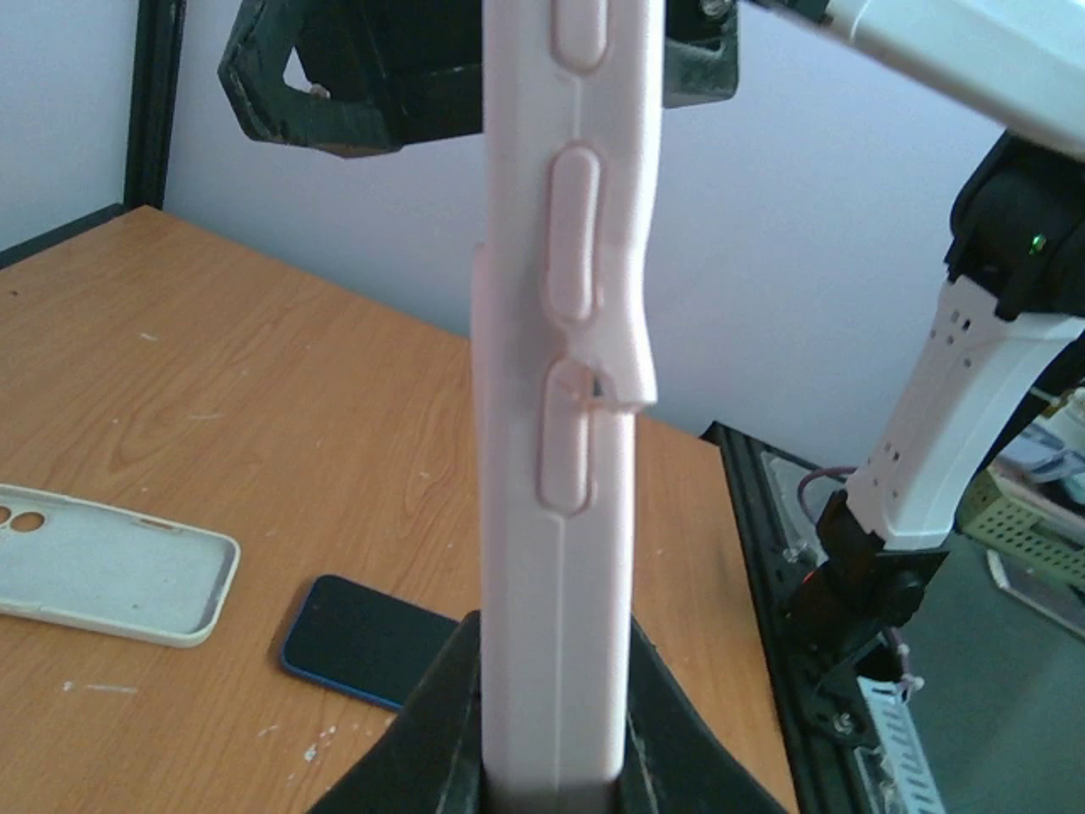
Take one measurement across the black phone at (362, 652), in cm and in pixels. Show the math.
Real span ≈ 6.7 cm
Opposite edges: (347, 693), (385, 594)
Span in the image = sqrt((385 - 347)^2 + (693 - 594)^2) = 106 px
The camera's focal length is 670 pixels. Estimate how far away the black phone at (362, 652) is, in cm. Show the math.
Distance from the camera = focal length * real span / span in the image = 670 * 6.7 / 106 = 42.3 cm
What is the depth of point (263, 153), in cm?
70.9
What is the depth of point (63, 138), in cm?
59.7
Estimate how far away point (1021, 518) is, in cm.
84.9
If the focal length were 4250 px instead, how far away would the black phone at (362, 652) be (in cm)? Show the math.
Distance from the camera = focal length * real span / span in the image = 4250 * 6.7 / 106 = 268.6 cm
